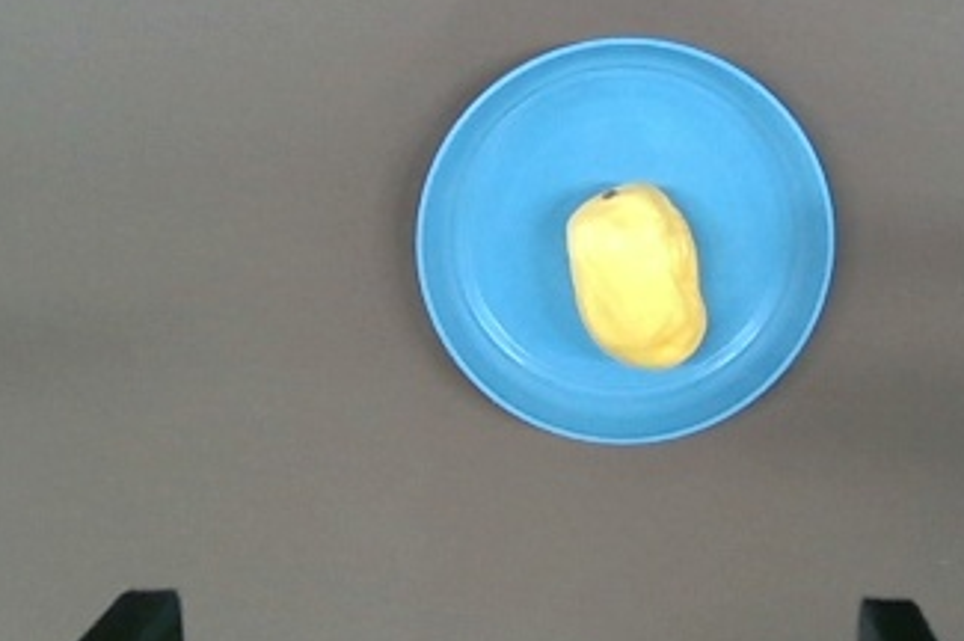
Should a claim that the plate @ column 594, row 114 takes up more space than the lumpy yellow potato be corrected? Answer: no
For the sentence 'the plate @ column 594, row 114 is ___ than the lumpy yellow potato', which word would give a correct statement, bigger or smaller? Answer: bigger
If only the left half of the picture were blacked out, would the lumpy yellow potato be mostly blacked out too? Answer: no
